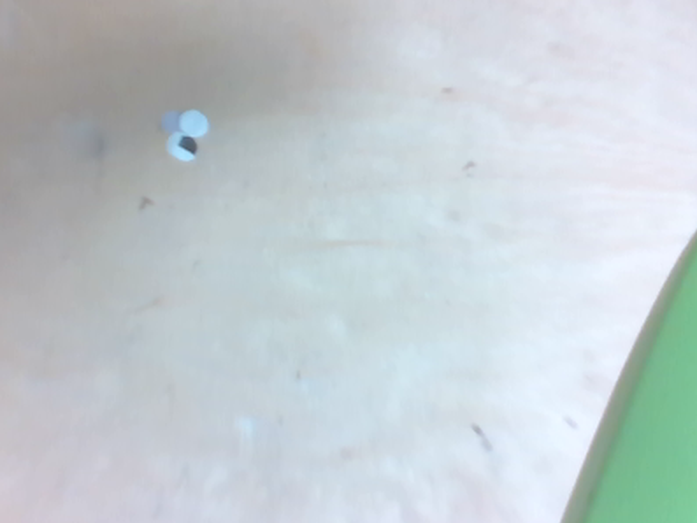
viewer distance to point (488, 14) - 34 cm
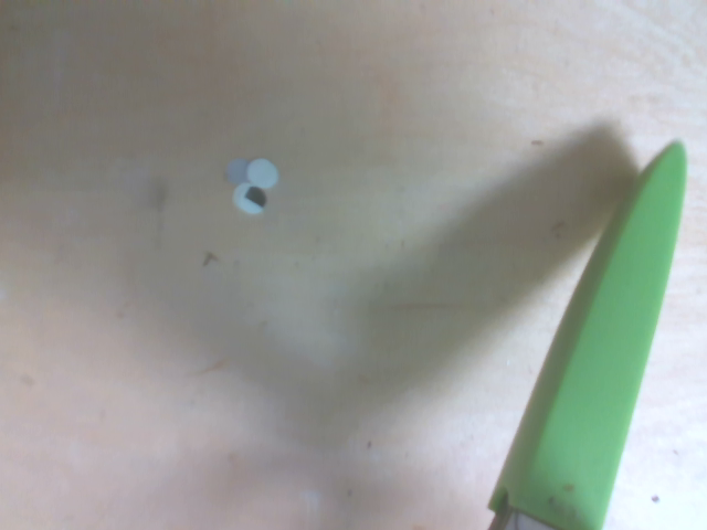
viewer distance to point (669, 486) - 20 cm
